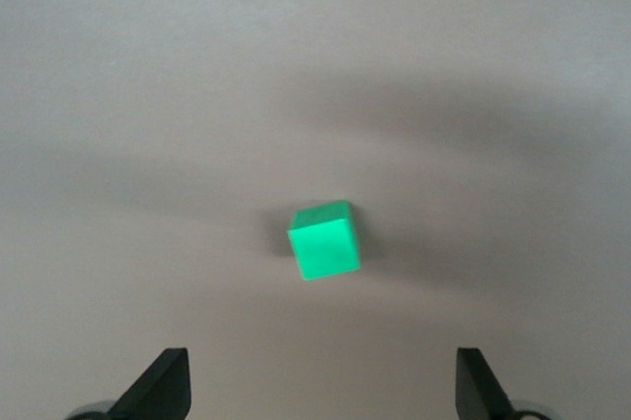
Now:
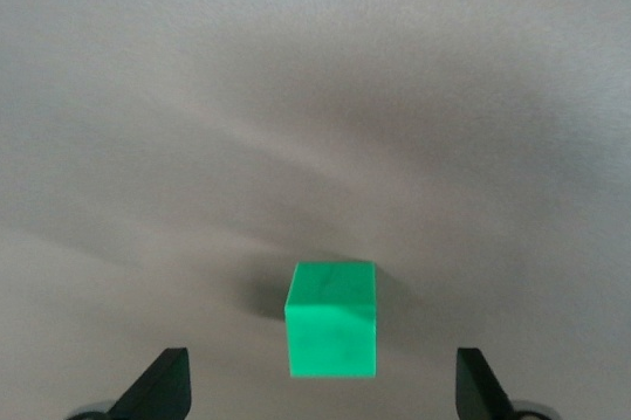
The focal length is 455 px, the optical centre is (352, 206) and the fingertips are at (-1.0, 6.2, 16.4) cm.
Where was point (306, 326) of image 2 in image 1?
[307, 241]
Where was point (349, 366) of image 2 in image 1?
[341, 265]
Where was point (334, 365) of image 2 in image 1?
[330, 266]
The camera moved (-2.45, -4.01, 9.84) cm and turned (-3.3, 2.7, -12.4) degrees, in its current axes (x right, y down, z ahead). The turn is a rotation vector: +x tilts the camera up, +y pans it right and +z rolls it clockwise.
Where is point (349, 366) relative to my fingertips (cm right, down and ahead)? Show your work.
In image 1: (341, 265)
Lens distortion: small
Corrected for the turn = (341, 265) rotated by (3.3, -2.7, 12.4) degrees = (310, 233)
Shift in y = 233 − 366 = -133 px
Pixels from centre = 233 − 206 = 27 px
Depth = (focal length × move down − pixels from centre × move ahead) ÷ shift = (455 × (-4.01) − 27 × 9.84) ÷ (-133) = (-1824.55 − 265.68) ÷ (-133) = -2090.23 ÷ (-133) = 15.7 cm
Right of the camera = (x − centre x) × depth ÷ focal length = (349 − 352) × 15.7 ÷ 455 = -0.1 cm
Down from the camera = (y − centre y) × depth ÷ focal length = (366 − 206) × 15.7 ÷ 455 = 5.5 cm
Offset = (right, down, depth) − fingertips = (-0.1, 5.5, 15.7) − (-1.0, 6.2, 16.4) = (0.9, -0.7, -0.7) cm
Between the fingers? yes
